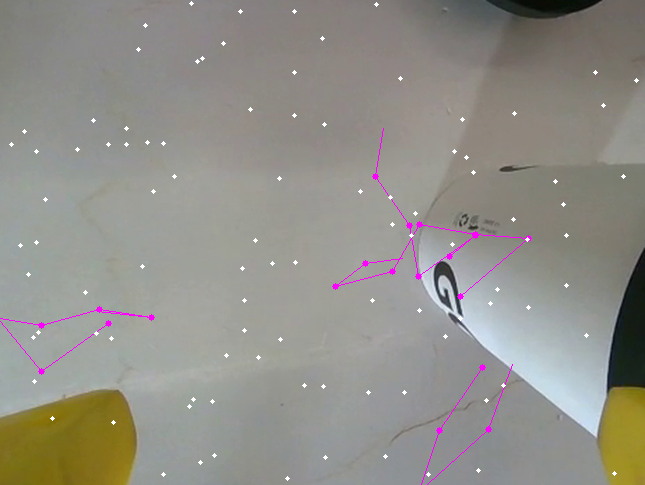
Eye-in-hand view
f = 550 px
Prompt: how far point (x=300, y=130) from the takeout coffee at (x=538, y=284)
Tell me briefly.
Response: Straight line: 9.0 centimetres.

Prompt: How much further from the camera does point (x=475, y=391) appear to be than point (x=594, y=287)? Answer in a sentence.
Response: It's 11.1 centimetres deeper.

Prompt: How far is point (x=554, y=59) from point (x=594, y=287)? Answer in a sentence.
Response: The distance is about 12.8 centimetres.

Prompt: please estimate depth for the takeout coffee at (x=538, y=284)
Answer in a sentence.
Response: I'd estimate 13.8 centimetres.

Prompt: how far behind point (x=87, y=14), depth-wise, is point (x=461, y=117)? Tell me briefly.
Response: About 4.8 centimetres further away.

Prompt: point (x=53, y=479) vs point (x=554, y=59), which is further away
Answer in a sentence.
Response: Point (x=554, y=59) is the farther one.

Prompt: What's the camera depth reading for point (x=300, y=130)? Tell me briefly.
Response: 18.2 centimetres from the camera.

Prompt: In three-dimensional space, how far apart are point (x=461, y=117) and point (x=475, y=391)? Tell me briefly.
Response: About 11.5 centimetres, straight-line.

